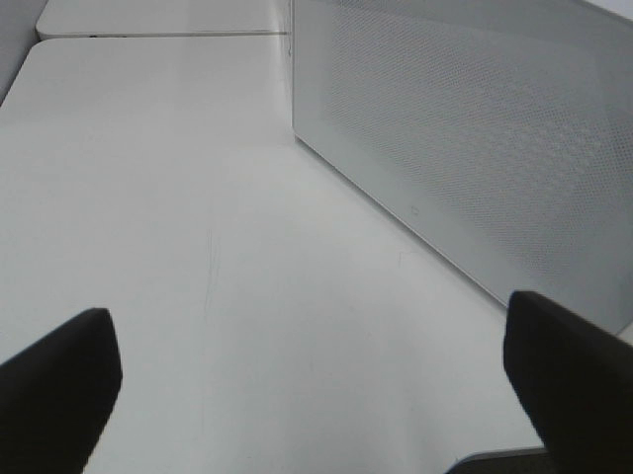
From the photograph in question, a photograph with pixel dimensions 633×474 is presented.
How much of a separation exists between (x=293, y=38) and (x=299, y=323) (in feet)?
0.877

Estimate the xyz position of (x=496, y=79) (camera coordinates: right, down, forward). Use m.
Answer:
(0.116, -0.087, 0.314)

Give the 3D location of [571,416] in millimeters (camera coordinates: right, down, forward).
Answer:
(50, 39, 97)

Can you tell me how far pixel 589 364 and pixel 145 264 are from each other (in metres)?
0.398

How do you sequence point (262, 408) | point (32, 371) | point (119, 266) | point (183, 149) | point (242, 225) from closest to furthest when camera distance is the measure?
point (32, 371), point (262, 408), point (119, 266), point (242, 225), point (183, 149)

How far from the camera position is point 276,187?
19.73 inches

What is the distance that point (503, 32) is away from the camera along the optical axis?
0.295 meters

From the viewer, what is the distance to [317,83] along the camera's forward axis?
0.470 metres

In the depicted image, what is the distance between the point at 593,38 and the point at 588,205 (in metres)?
0.100

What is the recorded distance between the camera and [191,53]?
0.665 metres

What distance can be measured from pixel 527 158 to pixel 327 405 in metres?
0.220

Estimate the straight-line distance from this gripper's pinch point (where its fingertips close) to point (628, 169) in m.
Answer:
0.238

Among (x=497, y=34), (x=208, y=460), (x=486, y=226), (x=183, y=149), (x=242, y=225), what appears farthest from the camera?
(x=183, y=149)

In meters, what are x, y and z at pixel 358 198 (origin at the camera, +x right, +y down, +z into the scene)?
(0.044, -0.017, 0.493)

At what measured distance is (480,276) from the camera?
0.419 metres

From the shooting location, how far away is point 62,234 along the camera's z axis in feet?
1.489

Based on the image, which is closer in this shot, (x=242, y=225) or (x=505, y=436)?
(x=505, y=436)

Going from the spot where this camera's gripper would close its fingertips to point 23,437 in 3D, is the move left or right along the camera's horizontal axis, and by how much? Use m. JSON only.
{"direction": "left", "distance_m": 0.050}

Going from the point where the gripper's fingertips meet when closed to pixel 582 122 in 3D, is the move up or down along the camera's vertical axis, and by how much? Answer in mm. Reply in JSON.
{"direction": "up", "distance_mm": 85}

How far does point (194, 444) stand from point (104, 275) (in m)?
0.170

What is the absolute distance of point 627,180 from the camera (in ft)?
0.906

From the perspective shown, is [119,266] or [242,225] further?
[242,225]

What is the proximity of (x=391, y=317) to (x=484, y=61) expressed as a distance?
0.685 ft

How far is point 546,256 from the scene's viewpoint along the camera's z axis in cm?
34.7

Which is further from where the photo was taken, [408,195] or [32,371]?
[408,195]

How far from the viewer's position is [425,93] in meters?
0.365

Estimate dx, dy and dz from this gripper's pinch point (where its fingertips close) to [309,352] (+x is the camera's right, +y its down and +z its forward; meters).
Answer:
(-0.004, 0.075, 0.261)
